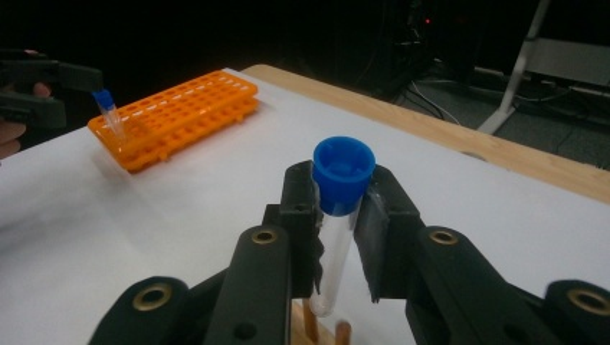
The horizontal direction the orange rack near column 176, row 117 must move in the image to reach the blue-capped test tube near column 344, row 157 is right.
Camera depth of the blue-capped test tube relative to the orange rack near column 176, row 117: closer.
